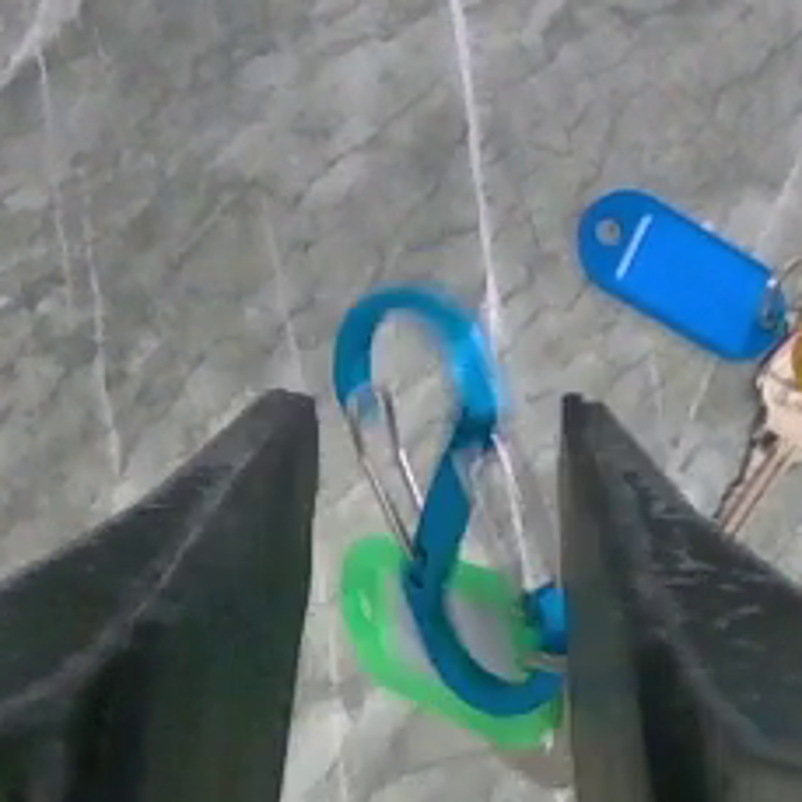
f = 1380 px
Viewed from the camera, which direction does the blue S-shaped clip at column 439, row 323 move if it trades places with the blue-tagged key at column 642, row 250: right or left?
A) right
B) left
A
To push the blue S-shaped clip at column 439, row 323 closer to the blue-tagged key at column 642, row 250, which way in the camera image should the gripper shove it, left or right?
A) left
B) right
B
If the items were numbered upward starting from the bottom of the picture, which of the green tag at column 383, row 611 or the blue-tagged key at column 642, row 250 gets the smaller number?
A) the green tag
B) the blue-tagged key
A
